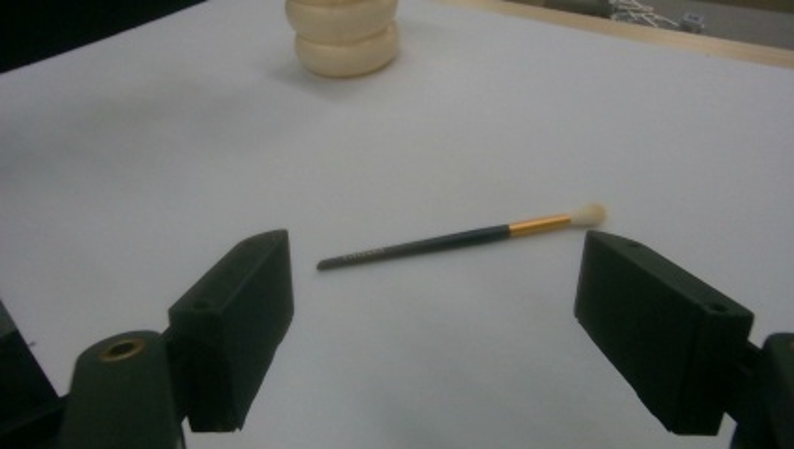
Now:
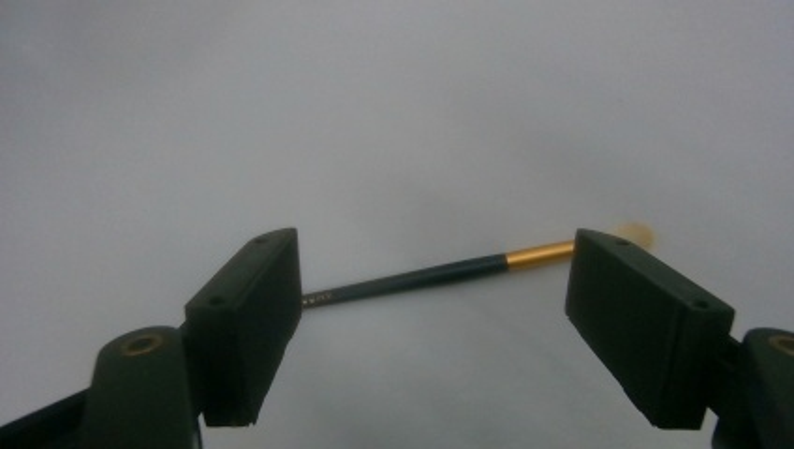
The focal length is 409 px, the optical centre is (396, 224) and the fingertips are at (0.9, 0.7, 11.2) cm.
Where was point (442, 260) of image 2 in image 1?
[447, 230]
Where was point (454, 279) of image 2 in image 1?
[461, 244]
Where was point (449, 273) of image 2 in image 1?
[457, 239]
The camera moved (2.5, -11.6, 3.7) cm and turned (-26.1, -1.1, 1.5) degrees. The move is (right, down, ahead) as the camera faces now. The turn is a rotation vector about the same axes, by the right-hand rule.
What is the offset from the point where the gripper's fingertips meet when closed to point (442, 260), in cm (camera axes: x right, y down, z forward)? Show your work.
Match in image 1: (447, 230)
Lens distortion: small
Without the rotation = (447, 230) rotated by (26.1, 1.1, -1.5) degrees = (459, 29)
Disparity in y = 29 - 260 = -231 px
Pixels from centre = 29 - 224 = -195 px
Depth = (focal length · move down - pixels from centre · move ahead) / disparity = (409 · (-11.6) - (-195) · 3.7) / (-231) = (-4744.4 - (-721.5)) / (-231) = -4022.9 / (-231) = 17.4 cm
Right of the camera = (x - centre x) · depth / focal length = (442 - 396) · 17.4 / 409 = 2.0 cm
Down from the camera = (y - centre y) · depth / focal length = (260 - 224) · 17.4 / 409 = 1.5 cm
Offset = (right, down, depth) - fingertips = (2.0, 1.5, 17.4) - (0.9, 0.7, 11.2) = (1.1, 0.8, 6.2) cm
Is that point where the fingertips would close? no
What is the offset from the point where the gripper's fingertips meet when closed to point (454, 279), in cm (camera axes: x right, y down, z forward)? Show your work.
Match in image 1: (461, 244)
Lens distortion: small
Without the rotation = (461, 244) rotated by (26.1, 1.1, -1.5) degrees = (473, 45)
Disparity in y = 45 - 279 = -234 px
Pixels from centre = 45 - 224 = -179 px
Depth = (focal length · move down - pixels from centre · move ahead) / disparity = (409 · (-11.6) - (-179) · 3.7) / (-234) = (-4744.4 - (-662.3)) / (-234) = -4082.1 / (-234) = 17.4 cm
Right of the camera = (x - centre x) · depth / focal length = (454 - 396) · 17.4 / 409 = 2.5 cm
Down from the camera = (y - centre y) · depth / focal length = (279 - 224) · 17.4 / 409 = 2.3 cm
Offset = (right, down, depth) - fingertips = (2.5, 2.3, 17.4) - (0.9, 0.7, 11.2) = (1.6, 1.6, 6.2) cm
Is that point where the fingertips would close? no
